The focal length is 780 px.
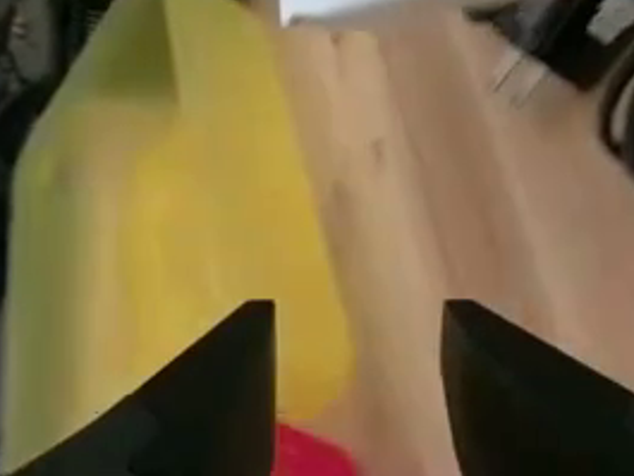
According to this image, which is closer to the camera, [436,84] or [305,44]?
[436,84]

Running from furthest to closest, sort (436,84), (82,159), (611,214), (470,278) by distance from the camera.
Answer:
(82,159) → (436,84) → (470,278) → (611,214)

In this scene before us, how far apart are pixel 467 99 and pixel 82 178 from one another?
0.304 m

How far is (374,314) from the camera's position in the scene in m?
0.293

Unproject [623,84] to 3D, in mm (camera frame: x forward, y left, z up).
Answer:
(208, -82, 41)

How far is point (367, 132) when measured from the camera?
32.6 cm

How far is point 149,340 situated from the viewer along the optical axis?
42.8 cm

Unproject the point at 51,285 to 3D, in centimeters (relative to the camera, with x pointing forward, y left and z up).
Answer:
(44.7, 15.4, -2.7)

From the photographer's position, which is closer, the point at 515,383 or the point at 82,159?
the point at 515,383

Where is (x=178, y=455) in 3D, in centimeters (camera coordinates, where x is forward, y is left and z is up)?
(6.4, 1.1, -1.8)

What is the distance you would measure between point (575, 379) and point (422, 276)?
0.199 m

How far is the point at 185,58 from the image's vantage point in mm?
335

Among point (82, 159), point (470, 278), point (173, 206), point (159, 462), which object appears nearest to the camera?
point (159, 462)

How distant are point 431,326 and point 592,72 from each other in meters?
0.098

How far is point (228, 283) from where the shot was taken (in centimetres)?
26.4

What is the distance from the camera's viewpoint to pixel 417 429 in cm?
26.2

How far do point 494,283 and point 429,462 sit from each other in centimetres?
6.2

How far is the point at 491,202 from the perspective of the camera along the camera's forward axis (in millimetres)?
262

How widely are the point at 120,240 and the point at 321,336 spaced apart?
241 mm

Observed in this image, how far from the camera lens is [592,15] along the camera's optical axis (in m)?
0.219

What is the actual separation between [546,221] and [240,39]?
20.5 centimetres

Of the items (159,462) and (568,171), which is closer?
(159,462)

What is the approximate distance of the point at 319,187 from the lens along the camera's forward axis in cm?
34.2
